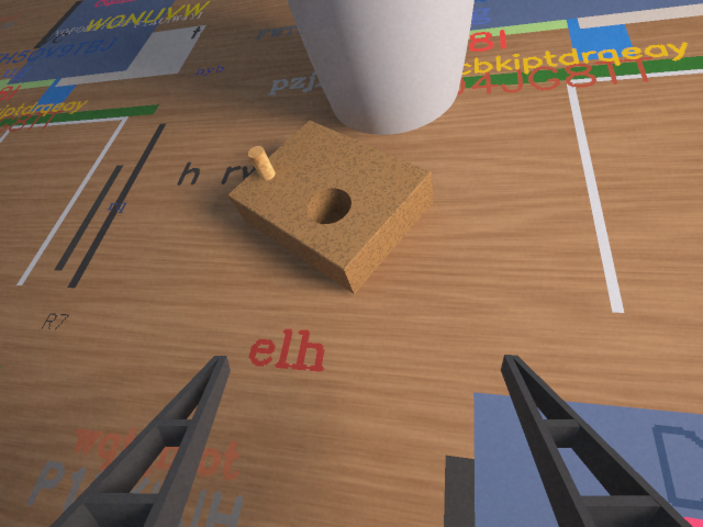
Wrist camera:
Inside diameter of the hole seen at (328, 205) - 2.0 centimetres
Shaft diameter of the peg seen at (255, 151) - 0.7 centimetres
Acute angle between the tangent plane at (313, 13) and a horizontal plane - 86 deg
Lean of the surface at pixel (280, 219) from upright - 90 deg
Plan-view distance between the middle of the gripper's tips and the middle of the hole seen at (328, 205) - 8.7 centimetres
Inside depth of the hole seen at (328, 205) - 1.8 centimetres
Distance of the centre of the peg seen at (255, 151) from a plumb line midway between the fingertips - 12.1 centimetres
